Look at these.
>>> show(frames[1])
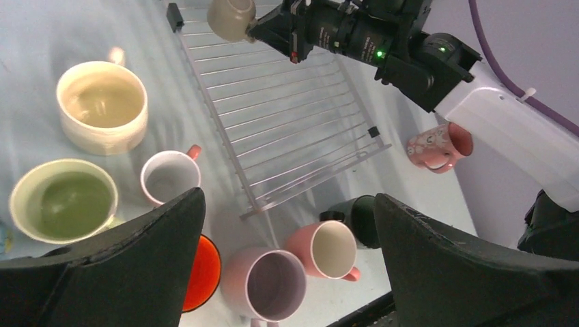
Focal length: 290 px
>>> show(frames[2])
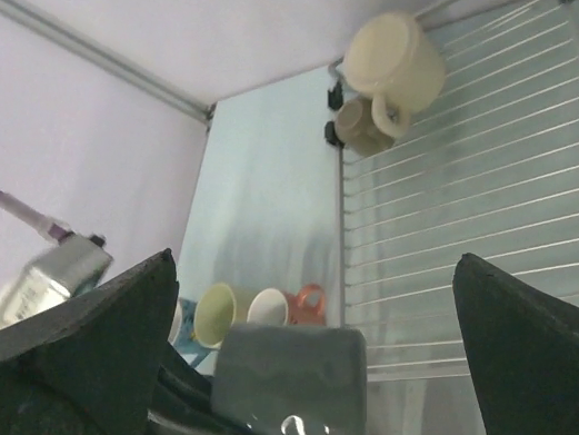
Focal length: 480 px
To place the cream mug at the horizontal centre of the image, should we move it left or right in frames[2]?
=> left
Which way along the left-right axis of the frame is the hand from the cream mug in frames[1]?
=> right
